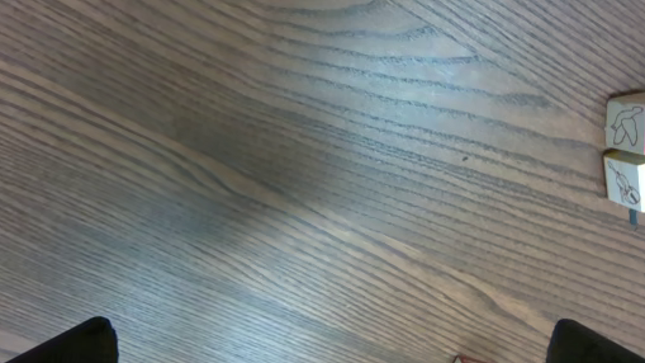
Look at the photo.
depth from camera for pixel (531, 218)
About 0.265m.
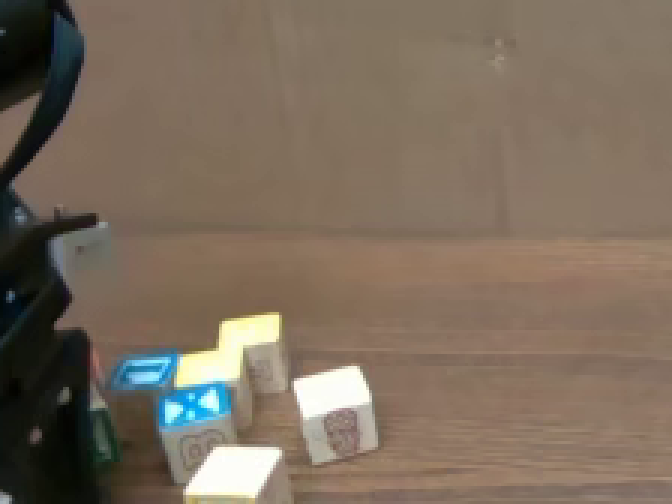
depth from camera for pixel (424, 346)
About 0.529m.
